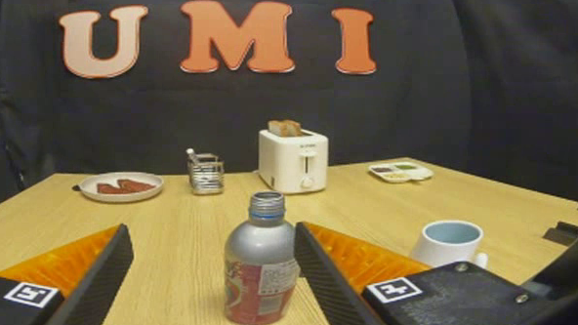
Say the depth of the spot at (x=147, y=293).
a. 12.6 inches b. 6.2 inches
a

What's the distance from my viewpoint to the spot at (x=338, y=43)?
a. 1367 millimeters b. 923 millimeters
b

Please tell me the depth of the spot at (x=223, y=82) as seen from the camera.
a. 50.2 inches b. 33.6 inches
b

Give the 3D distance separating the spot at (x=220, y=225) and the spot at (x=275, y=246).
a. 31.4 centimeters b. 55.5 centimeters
a

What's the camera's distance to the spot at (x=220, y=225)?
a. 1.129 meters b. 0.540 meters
b

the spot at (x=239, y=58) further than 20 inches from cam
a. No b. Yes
b

